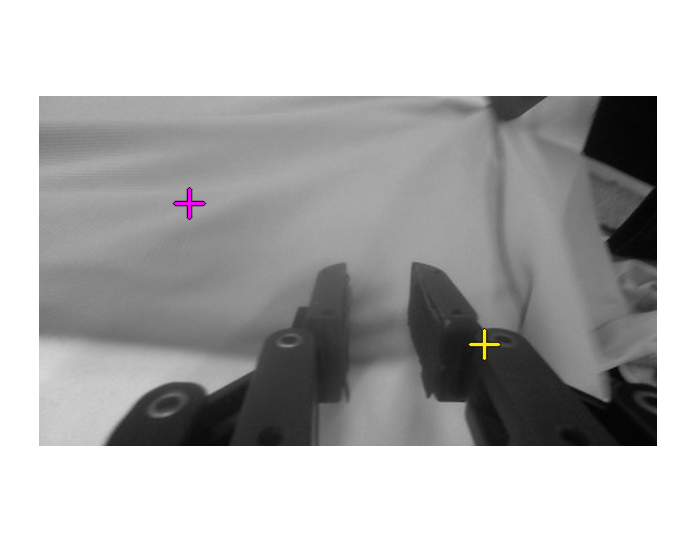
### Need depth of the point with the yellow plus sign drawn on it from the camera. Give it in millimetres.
68 millimeters.

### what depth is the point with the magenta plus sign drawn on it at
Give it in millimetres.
122 millimeters.

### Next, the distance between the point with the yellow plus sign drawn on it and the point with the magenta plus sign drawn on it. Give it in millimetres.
113 millimeters.

